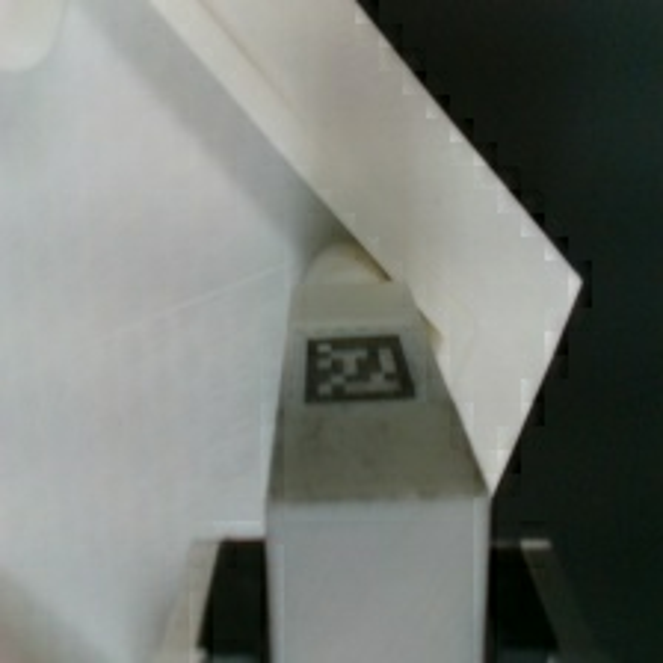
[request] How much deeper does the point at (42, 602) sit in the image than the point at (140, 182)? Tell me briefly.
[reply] Just about 0.022 metres.
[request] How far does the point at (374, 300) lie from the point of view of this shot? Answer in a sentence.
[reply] It's 0.101 metres away.
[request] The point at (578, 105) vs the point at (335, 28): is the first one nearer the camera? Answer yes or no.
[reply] no
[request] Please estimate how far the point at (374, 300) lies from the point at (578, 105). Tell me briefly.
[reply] 0.085 metres
